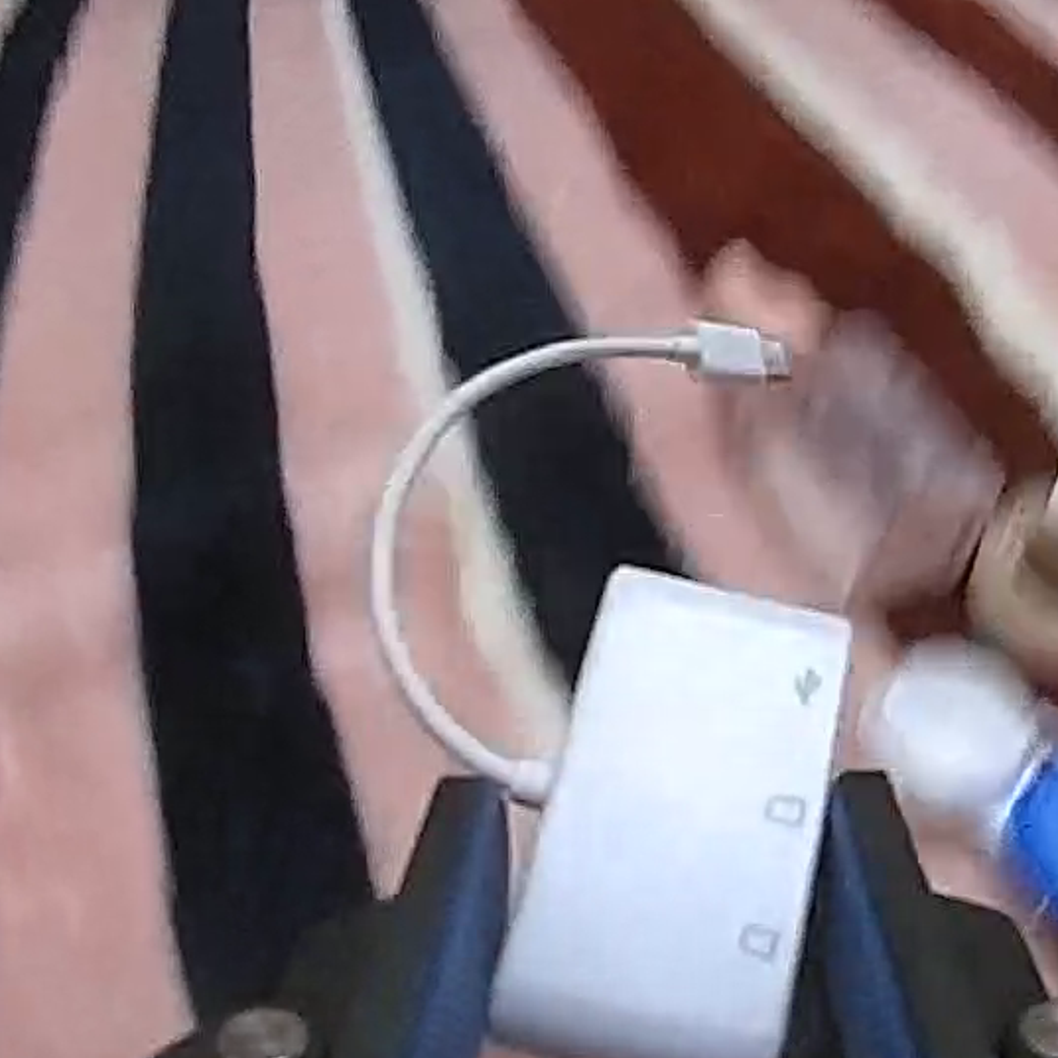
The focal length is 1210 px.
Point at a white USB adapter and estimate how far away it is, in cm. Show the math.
Location: (661, 917)
Edge pixels: (543, 800), (813, 865)
Size in the image = sqrt((813 - 543)^2 + (865 - 800)^2) = 278 px
True size ≈ 2.7 cm
Distance from the camera = focal length * true size / size in the image = 1210 * 2.7 / 278 = 11.8 cm
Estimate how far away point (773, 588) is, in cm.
23.5
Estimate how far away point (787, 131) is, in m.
0.38
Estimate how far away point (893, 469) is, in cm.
23.4
